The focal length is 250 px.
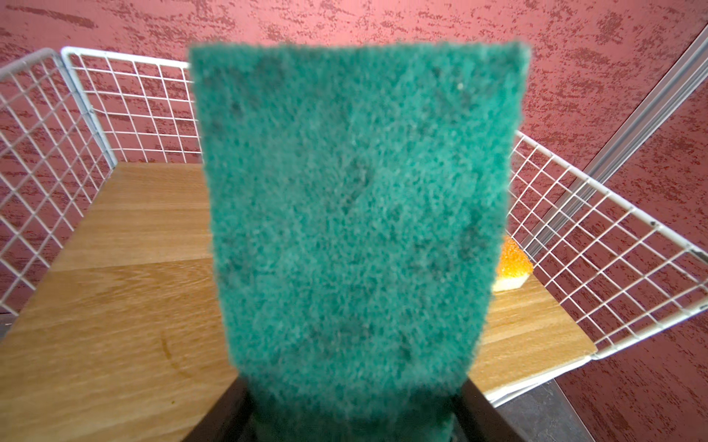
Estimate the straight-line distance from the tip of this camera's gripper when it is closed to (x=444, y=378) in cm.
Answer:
4.1

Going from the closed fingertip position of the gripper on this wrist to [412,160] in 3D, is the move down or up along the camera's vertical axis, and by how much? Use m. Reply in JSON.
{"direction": "up", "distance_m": 0.062}

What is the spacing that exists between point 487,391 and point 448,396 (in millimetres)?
78

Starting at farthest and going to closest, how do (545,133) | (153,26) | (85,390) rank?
1. (545,133)
2. (153,26)
3. (85,390)

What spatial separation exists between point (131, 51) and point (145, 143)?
4.02 inches

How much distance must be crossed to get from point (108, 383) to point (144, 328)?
0.82 inches

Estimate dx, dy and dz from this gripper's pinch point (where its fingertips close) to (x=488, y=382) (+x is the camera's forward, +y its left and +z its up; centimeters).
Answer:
(3.0, -6.9, -2.5)

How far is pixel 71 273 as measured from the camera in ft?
0.41

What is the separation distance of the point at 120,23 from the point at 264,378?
0.35 metres

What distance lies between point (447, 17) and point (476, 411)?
361 mm

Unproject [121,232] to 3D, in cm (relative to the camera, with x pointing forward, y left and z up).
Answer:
(14.5, 13.4, -0.7)

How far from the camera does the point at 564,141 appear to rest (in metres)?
0.47

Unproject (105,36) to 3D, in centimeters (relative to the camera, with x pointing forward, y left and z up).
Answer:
(24.9, 24.6, 17.2)

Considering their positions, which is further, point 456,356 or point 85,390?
point 85,390

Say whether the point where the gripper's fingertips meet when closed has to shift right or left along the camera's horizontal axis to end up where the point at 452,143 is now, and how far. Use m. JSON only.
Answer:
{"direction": "right", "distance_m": 0.021}

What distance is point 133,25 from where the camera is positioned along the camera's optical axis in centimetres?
24.8

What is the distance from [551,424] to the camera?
50.0 cm

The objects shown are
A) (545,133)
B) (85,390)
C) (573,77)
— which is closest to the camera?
(85,390)

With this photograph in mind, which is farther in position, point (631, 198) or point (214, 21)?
point (631, 198)

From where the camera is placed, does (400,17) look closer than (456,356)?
No

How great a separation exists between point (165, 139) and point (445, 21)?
0.37 meters

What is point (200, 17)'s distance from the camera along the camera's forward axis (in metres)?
0.25

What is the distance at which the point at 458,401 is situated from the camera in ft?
0.23

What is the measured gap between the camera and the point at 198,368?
10.6 cm

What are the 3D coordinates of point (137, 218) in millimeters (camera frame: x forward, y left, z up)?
(154, 133, 1)

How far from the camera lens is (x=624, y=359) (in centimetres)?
49.2

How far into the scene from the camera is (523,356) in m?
0.14
